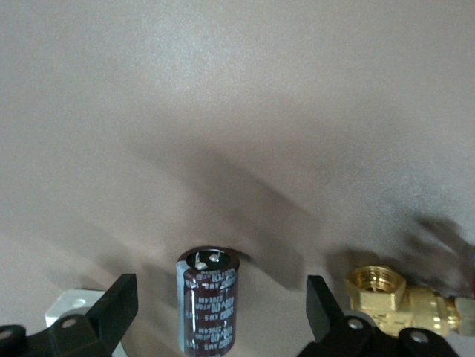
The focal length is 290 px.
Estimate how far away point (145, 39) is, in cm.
13.1
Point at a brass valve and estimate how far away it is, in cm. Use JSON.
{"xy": [382, 294], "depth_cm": 12.7}
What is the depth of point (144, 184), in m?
0.15
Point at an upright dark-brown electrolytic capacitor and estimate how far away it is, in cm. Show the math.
Position in the image: (208, 302)
Edge pixels: (177, 301), (236, 301)
Apparent size = 236 - 177 = 59 px
Physical size: about 2.8 cm
Depth = focal length * physical size / apparent size = 290 * 2.8 / 59 = 13.8 cm
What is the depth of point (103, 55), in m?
0.13
